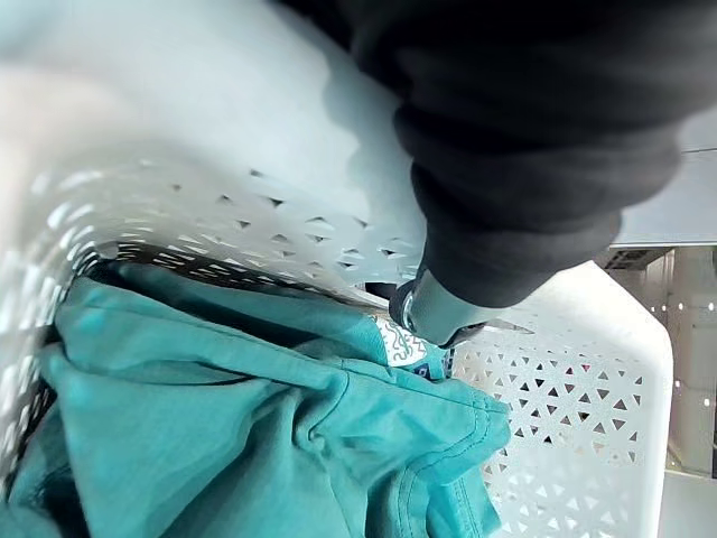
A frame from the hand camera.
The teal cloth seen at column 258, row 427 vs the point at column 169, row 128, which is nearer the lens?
point at column 169, row 128
